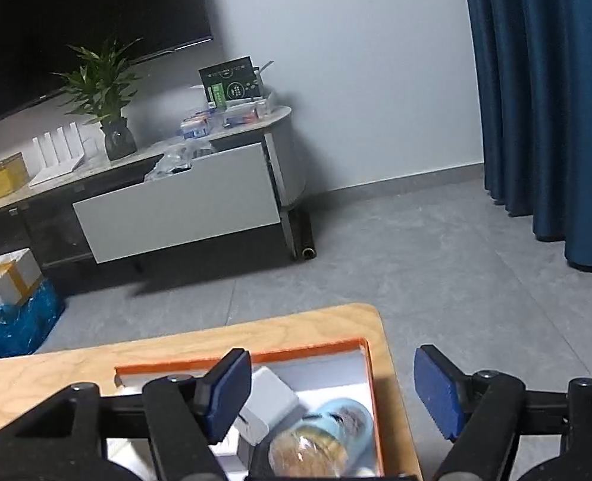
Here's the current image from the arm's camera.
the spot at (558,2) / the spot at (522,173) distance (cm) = 60
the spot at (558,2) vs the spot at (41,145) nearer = spot at (558,2)
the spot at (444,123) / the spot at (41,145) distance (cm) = 164
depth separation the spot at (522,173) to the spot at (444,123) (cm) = 33
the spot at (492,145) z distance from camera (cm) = 142
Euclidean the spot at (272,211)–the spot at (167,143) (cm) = 46
